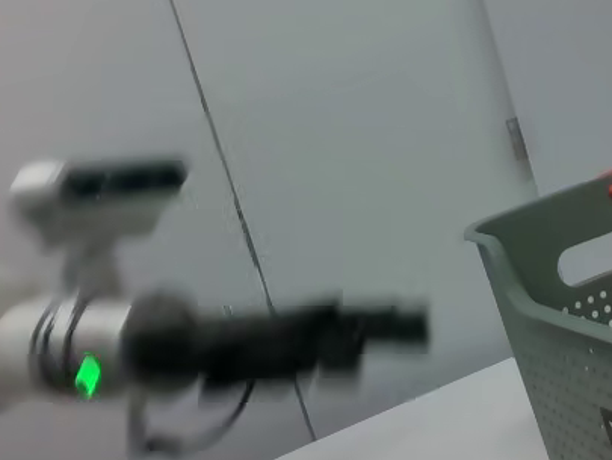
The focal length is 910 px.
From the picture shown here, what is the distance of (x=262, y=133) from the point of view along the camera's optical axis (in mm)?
910

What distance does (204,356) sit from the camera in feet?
1.65

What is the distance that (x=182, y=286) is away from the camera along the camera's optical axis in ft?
2.99

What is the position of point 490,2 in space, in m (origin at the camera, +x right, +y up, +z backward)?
(0.184, 0.228, -0.901)

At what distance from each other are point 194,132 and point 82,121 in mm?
105

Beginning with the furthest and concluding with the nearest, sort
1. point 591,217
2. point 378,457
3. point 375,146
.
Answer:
1. point 375,146
2. point 378,457
3. point 591,217

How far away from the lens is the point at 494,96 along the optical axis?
0.94 m

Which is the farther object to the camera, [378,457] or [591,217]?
[378,457]

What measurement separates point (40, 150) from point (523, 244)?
496 mm

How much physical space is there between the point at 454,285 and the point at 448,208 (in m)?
0.08

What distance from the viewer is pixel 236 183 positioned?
2.986ft

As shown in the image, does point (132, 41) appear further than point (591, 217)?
Yes

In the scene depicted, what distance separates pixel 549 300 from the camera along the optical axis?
60.4cm

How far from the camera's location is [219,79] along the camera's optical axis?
35.43 inches

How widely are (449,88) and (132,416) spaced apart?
1.487 feet

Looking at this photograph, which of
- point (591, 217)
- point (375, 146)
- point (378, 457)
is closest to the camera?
point (591, 217)

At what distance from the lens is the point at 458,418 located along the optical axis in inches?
32.24

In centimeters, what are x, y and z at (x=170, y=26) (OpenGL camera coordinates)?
(-13.2, 19.7, -88.9)

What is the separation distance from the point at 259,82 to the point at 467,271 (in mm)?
290

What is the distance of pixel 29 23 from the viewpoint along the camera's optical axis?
0.87 m

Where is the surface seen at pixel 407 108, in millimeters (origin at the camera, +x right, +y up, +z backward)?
(103, 124, -926)

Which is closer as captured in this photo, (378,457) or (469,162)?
(378,457)

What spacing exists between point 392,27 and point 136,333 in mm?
512
